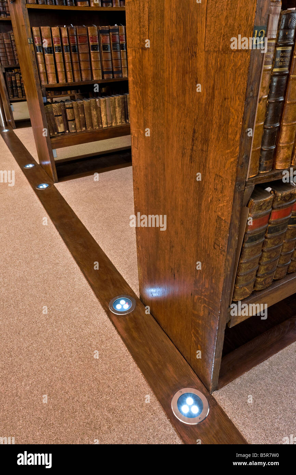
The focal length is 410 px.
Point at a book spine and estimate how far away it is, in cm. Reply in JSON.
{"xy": [48, 54], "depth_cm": 237.2}
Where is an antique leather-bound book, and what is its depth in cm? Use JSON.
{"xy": [252, 242], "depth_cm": 124.2}
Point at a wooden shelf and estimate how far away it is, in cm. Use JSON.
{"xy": [74, 8], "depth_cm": 235.9}
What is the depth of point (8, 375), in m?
1.472
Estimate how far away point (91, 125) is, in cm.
268.7
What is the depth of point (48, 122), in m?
2.521
